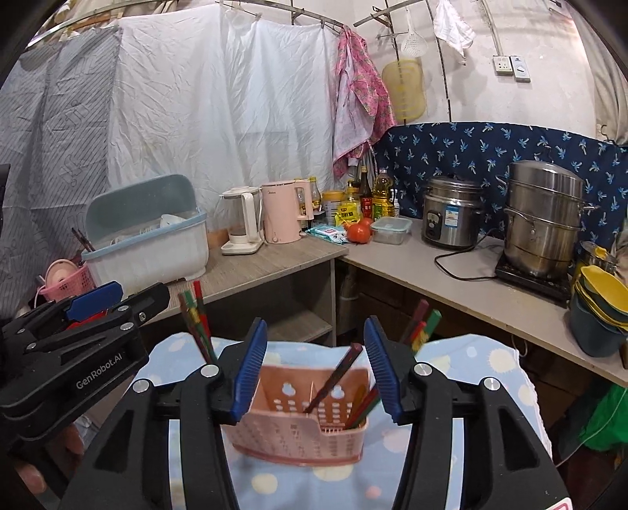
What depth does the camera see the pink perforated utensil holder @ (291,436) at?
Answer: 211 mm.
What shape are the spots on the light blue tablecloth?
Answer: Round dots
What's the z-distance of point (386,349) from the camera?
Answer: 90 mm.
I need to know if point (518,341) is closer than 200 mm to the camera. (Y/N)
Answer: N.
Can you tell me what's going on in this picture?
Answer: Two black gripper arms with blue pads reach toward a pink basket of chopsticks on a spotted cloth, with a kitchen counter full of pots, appliances and bottles behind.
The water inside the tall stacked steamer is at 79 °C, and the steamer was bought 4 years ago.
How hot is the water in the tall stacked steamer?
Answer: The water in the steamer is at 79 °C.
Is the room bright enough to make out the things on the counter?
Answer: Yes, the counter is well lit and the things on it are easy to make out.
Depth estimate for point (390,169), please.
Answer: 1285 mm.
